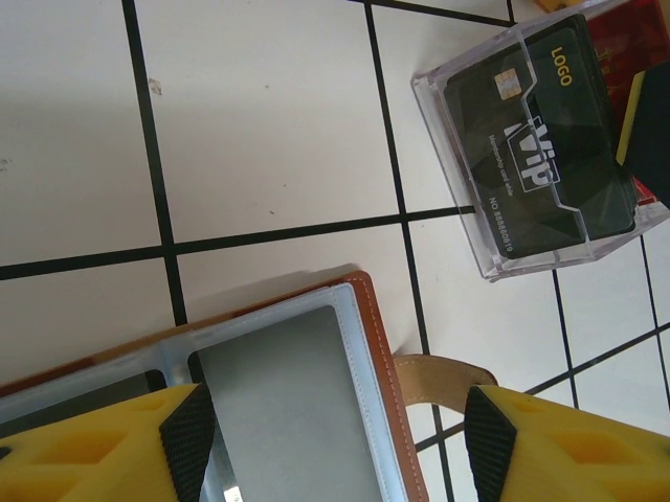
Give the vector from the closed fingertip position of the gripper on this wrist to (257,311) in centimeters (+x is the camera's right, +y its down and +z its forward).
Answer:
(-2.7, -1.5, 4.6)

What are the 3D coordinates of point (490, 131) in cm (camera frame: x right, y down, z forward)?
(7.2, -5.6, 18.7)

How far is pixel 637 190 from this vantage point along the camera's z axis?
0.551 ft

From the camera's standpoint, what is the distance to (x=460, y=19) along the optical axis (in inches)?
8.35

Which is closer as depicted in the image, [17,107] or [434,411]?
[17,107]

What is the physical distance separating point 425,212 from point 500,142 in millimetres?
46

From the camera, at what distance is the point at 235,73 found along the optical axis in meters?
0.153

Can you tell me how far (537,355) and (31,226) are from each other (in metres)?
0.231

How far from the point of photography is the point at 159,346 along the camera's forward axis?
125mm

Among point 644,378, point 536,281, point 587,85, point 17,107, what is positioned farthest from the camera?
point 644,378

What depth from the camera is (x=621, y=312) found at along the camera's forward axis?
10.29 inches

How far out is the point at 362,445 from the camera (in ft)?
0.502

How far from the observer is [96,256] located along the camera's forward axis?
5.04 inches

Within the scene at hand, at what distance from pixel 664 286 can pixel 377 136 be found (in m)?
0.251

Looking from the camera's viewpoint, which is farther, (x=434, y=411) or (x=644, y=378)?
(x=644, y=378)

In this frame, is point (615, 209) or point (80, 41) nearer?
point (80, 41)

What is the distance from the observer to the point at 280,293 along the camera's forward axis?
0.510ft

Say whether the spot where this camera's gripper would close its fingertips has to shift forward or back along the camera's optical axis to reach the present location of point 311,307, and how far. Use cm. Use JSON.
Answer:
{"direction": "forward", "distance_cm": 5.4}

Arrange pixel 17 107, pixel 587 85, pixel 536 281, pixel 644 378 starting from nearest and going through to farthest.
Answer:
pixel 17 107, pixel 587 85, pixel 536 281, pixel 644 378

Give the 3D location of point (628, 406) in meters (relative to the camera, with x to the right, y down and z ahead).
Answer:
(0.186, 0.096, 0.258)

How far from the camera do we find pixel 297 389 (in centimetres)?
14.2

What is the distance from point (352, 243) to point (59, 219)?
0.103m

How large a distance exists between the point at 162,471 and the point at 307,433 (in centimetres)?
8.0

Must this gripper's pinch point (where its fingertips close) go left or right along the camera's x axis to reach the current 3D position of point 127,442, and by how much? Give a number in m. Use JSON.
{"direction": "left", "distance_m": 0.035}

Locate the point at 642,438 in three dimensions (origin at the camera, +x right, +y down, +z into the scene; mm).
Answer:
(50, 30, 66)

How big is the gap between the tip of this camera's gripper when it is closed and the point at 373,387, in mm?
68

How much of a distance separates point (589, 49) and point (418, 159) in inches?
3.13
